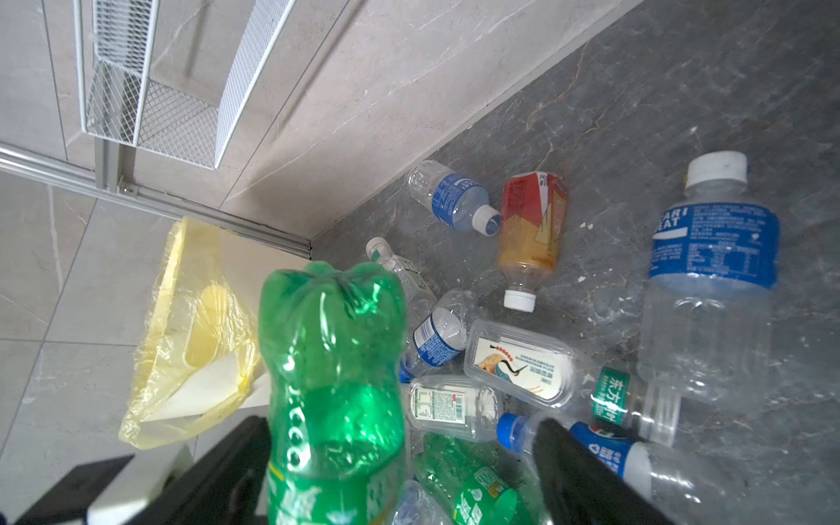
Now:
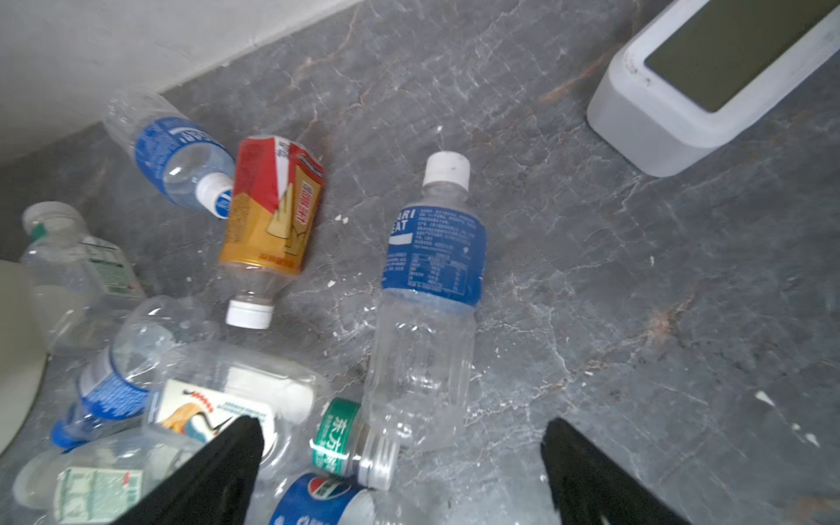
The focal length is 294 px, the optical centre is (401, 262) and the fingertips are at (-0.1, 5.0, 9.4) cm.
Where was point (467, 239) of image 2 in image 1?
[757, 227]
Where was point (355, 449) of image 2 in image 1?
[633, 407]
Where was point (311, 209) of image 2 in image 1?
[561, 220]
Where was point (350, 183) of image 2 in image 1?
[592, 195]
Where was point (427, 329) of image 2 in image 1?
[714, 305]
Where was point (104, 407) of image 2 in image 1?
[429, 355]
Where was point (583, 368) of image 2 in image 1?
out of view
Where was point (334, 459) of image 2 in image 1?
[614, 409]
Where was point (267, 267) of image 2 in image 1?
[535, 265]
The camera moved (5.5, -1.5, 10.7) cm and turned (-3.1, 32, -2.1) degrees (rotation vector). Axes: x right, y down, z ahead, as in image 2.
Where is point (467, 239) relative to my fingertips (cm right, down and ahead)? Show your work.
In image 1: (757, 227)
Lens distortion: small
Corrected for the turn = (757, 227) rotated by (3.1, -32, 2.1) degrees = (501, 231)
Disparity in x = 501 − 467 = 34 px
Pixels from centre = 501 − 401 = 100 px
Depth = (focal length × move right − pixels from centre × move ahead) ÷ disparity = (294 × 5.5 − 100 × 10.7) ÷ 34 = (1617 − 1070) ÷ 34 = 547 ÷ 34 = 16.1 cm
Right of the camera = (x − centre x) × depth ÷ focal length = (467 − 401) × 16.1 ÷ 294 = 3.6 cm
Down from the camera = (y − centre y) × depth ÷ focal length = (239 − 262) × 16.1 ÷ 294 = -1.3 cm
Offset = (right, down, depth) − fingertips = (3.6, -1.3, 16.1) − (-0.1, 5.0, 9.4) = (3.7, -6.3, 6.7) cm
Would closing now pinch that exact spot? no
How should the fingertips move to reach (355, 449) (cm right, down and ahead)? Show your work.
In image 1: (633, 407)
Lens distortion: small
Corrected for the turn = (633, 407) rotated by (3.1, -32, 2.1) degrees = (427, 364)
Disparity in y = 364 − 449 = -85 px
Pixels from centre = 364 − 262 = 102 px
Depth = (focal length × move down − pixels from centre × move ahead) ÷ disparity = (294 × (-1.5) − 102 × 10.7) ÷ (-85) = (-441 − 1091.4) ÷ (-85) = -1532.4 ÷ (-85) = 18.0 cm
Right of the camera ≈ -2.8 cm
Down from the camera ≈ 10.7 cm
Offset = (right, down, depth) − fingertips = (-2.8, 10.7, 18.0) − (-0.1, 5.0, 9.4) = (-2.7, 5.7, 8.6) cm
Would closing now pinch that exact spot? no
